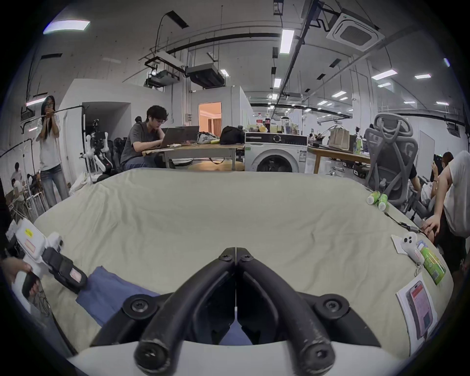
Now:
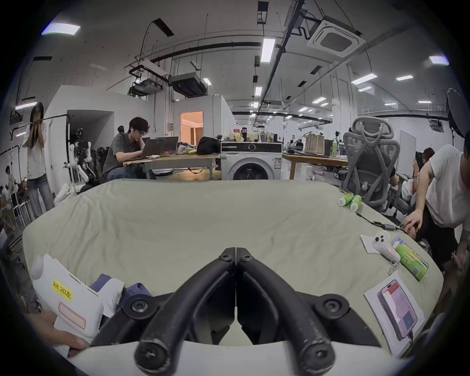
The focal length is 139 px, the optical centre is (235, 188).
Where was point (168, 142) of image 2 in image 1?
[189, 131]
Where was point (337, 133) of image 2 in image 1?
[357, 128]
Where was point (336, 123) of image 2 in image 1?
[356, 119]
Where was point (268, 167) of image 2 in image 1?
[293, 159]
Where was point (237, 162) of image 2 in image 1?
[261, 153]
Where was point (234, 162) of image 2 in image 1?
[258, 153]
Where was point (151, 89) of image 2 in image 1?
[168, 80]
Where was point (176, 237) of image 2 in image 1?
[207, 231]
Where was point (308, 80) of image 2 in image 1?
[327, 73]
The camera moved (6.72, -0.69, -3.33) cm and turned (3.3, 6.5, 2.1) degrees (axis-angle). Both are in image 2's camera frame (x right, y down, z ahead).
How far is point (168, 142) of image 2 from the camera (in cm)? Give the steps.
Match in image 1: (189, 131)
Lens distortion: too large to triangulate
Depth by eye ≈ 142.6 cm
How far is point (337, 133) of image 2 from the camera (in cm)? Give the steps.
Match in image 1: (357, 128)
Lens distortion: too large to triangulate
Depth by eye ≈ 386.4 cm
